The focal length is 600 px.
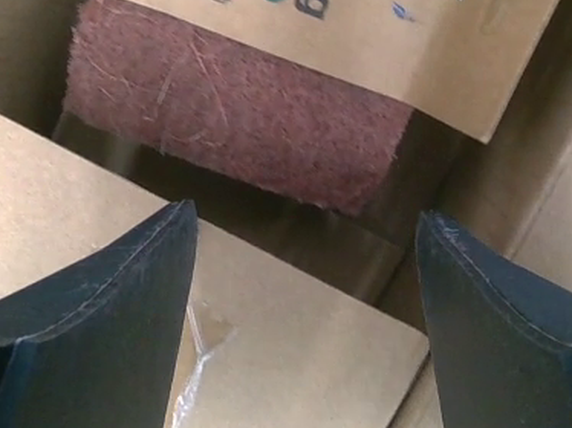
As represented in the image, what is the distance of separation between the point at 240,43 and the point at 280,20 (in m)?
0.011

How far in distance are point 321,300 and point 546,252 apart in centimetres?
5.4

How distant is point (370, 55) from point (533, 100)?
0.051 metres

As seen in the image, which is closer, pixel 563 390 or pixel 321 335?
pixel 563 390

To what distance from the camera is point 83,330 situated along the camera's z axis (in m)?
0.083

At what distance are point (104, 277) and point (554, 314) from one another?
6.8cm

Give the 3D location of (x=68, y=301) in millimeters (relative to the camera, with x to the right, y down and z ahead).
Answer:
(-31, 12, 89)

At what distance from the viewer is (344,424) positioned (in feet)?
0.505

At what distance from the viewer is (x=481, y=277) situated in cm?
9.8

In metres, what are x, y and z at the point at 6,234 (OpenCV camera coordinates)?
(-0.068, 0.005, 0.150)

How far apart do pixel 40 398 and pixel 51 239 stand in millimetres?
85

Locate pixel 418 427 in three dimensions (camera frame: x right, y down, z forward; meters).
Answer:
(0.033, 0.053, 0.153)

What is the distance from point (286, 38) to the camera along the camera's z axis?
0.441ft

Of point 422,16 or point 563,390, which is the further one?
point 422,16

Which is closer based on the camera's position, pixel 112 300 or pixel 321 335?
pixel 112 300

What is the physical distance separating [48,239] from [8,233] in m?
0.010

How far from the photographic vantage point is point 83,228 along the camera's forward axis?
0.486 ft

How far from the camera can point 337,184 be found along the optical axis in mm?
145

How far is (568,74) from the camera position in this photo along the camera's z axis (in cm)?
14.1

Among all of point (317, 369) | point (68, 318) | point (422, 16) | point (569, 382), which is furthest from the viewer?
point (317, 369)

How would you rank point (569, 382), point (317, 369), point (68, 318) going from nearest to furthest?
point (569, 382) → point (68, 318) → point (317, 369)

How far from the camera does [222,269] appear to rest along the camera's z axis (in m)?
0.147

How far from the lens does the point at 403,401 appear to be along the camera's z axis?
153 millimetres
